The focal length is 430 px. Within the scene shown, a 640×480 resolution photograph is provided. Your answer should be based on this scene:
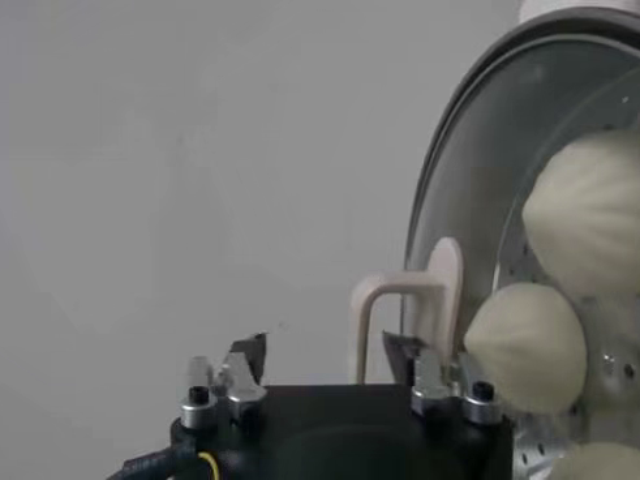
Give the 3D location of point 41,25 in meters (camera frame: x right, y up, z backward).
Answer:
(-0.344, 0.264, -0.512)

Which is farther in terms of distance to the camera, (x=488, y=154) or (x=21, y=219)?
(x=21, y=219)

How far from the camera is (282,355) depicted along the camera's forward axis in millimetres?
550

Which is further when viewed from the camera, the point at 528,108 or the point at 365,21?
the point at 365,21

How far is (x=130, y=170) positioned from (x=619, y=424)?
0.527 metres

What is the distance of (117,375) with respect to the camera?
1.771 feet

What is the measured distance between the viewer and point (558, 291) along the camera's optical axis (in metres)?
0.257

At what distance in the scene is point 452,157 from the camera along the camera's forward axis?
11.21 inches

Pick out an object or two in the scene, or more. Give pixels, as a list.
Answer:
- clear glass cover [452,183]

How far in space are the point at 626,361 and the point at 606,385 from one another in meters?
0.019

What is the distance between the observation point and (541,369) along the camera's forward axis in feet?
0.762

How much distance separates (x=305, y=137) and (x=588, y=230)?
0.400m

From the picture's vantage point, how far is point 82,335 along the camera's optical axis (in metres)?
0.536

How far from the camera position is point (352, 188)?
546mm

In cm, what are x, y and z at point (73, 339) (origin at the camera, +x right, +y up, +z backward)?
(-31.7, -12.8, -53.5)

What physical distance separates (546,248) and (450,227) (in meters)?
0.111

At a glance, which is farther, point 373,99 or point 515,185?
point 373,99

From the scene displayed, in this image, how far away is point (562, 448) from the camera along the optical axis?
251 mm
